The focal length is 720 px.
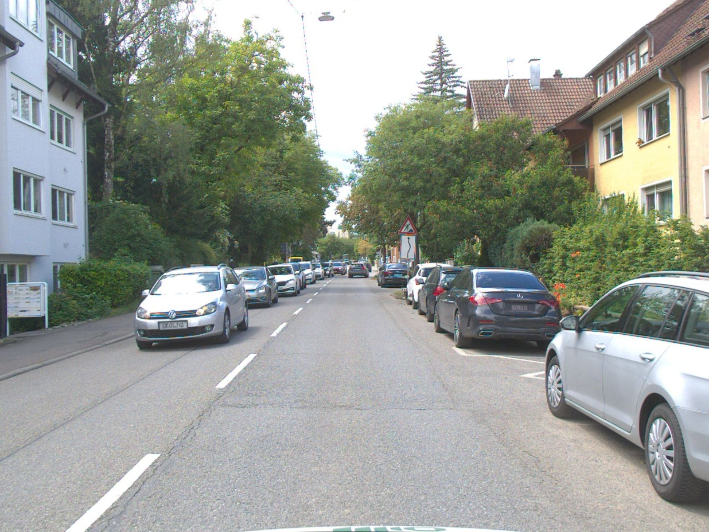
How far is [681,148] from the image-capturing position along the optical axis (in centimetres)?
2228

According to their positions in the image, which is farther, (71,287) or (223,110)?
(223,110)

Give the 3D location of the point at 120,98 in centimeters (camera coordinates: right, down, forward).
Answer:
(-1040, -711, 3177)

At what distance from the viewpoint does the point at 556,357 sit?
7674 millimetres

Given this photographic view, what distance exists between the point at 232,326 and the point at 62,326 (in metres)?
7.61

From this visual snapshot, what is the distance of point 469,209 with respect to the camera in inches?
1071

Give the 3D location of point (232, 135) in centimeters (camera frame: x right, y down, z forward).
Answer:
(-663, -674, 3874)

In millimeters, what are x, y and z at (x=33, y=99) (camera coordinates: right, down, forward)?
(-9961, -4937, 22165)

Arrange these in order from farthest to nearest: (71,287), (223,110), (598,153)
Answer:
(223,110), (598,153), (71,287)

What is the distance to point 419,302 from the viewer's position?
2187cm

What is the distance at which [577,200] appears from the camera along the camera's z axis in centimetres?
2609

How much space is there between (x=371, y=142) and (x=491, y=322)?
69.4 ft

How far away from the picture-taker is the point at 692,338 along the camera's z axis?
4.83 metres

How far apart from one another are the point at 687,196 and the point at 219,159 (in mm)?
23561

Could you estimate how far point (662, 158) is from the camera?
78.2 ft

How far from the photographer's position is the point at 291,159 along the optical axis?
73.3 meters

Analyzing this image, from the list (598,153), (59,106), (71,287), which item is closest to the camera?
(71,287)

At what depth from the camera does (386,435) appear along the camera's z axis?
258 inches

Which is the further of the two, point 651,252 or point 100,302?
point 100,302

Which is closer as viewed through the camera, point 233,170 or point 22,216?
point 22,216

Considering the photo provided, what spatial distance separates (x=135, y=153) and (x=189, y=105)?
707 centimetres

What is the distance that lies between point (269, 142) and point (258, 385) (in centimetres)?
3631

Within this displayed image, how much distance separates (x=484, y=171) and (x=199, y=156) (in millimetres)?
18552
